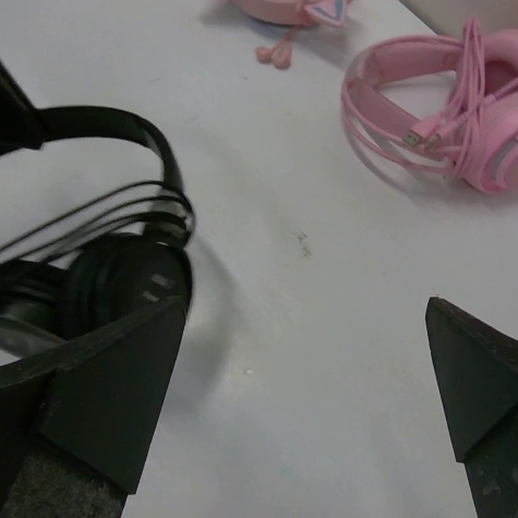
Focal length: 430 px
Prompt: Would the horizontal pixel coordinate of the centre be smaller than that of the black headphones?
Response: no

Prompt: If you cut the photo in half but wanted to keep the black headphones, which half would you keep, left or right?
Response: left

